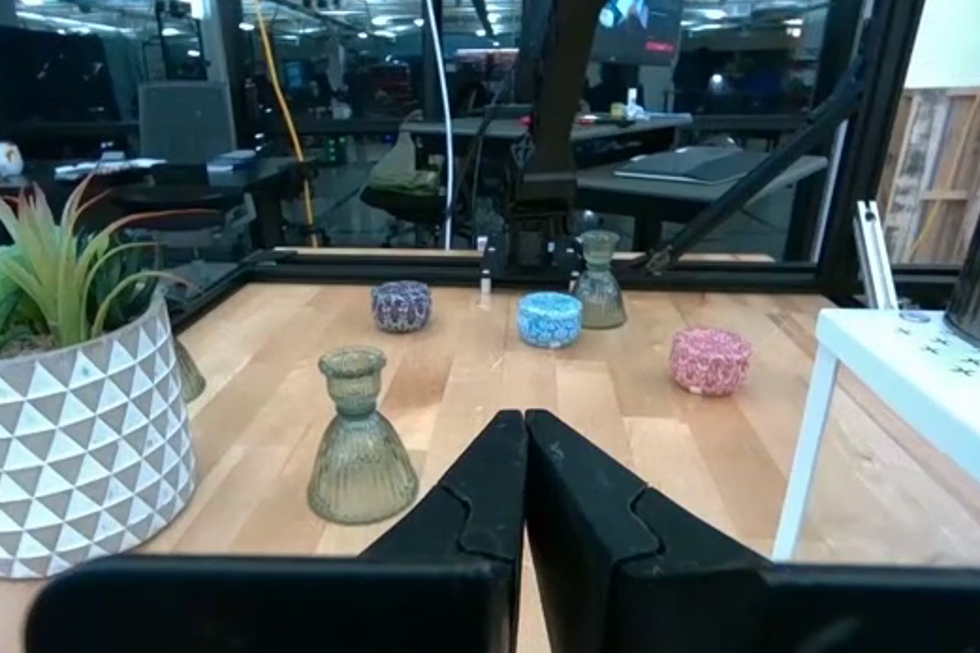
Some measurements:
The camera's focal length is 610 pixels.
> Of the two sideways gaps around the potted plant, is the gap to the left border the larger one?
no
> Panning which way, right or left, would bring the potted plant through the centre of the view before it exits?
left
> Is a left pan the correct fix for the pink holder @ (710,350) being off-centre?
no
